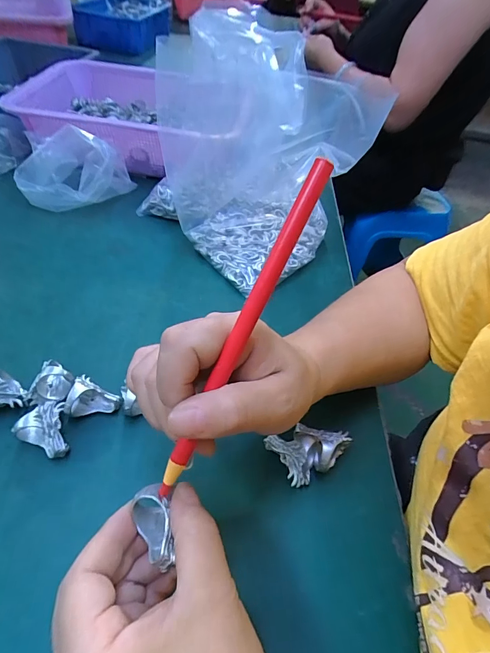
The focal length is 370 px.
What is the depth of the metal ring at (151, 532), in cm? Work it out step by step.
Edges: (153, 484), (163, 572)
Physical size parallel to the image plane ≈ 4.3 cm
Apparent size = √((163 − 153)² + (572 − 484)²) = 89 px
Depth = focal length × physical size ÷ apparent size = 370 × 4.3 ÷ 89 = 17.9 cm
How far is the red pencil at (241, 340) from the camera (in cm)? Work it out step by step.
Edges: (326, 159), (162, 494)
Physical size parallel to the image plane ≈ 17.1 cm
Apparent size = √((326 − 162)² + (494 − 159)²) = 373 px
Depth = focal length × physical size ÷ apparent size = 370 × 17.1 ÷ 373 = 17.0 cm
